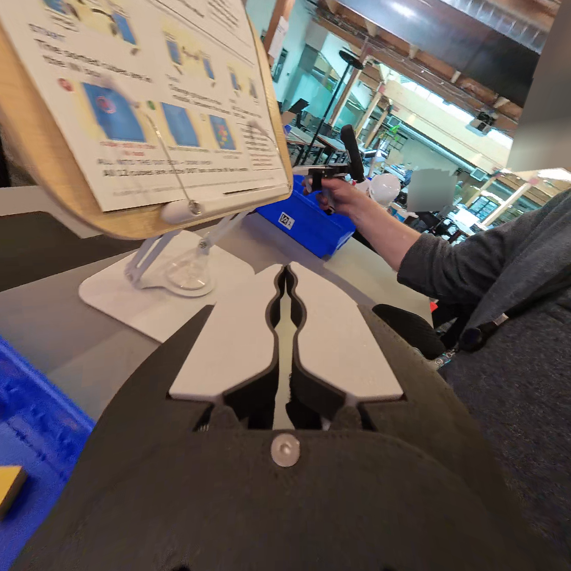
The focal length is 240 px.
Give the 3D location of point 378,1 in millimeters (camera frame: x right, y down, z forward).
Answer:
(1208, -3687, 3105)

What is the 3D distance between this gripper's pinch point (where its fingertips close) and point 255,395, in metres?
0.086

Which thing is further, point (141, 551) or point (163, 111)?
point (163, 111)

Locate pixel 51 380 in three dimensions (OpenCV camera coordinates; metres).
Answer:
(-0.212, 0.086, 0.218)

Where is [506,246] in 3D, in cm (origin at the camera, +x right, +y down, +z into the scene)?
(37.6, -6.6, 40.9)

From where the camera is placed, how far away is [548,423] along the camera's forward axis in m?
0.211

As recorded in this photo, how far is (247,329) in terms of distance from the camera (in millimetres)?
83

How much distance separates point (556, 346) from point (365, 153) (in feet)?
13.683

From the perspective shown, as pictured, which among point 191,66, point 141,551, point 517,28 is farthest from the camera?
point 517,28

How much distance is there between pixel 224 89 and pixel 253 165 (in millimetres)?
80

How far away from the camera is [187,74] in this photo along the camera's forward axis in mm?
219

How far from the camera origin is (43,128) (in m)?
0.129

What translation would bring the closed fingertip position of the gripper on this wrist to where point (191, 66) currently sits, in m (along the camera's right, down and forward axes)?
(-0.088, -0.194, 0.081)

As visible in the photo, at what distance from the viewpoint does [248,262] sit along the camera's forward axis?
479mm

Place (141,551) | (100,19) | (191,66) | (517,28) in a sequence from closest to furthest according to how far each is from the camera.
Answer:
(141,551) < (100,19) < (191,66) < (517,28)

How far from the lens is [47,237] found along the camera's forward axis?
31.9cm

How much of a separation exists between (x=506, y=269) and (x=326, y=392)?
0.424 metres

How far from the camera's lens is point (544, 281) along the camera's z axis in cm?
27.1

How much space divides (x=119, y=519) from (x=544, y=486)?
0.312 metres

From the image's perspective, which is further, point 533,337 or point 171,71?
point 533,337

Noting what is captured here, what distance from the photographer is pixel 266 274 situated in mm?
113

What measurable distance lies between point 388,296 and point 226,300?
62.9 cm

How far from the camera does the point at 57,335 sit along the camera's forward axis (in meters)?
0.245

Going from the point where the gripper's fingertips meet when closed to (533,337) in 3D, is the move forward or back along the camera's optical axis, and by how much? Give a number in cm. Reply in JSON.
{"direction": "forward", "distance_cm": 11.3}

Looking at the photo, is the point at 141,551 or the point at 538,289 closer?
the point at 141,551

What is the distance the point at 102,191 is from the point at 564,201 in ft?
1.758

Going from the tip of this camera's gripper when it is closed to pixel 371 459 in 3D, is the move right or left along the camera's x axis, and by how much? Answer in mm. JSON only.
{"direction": "right", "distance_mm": 16}
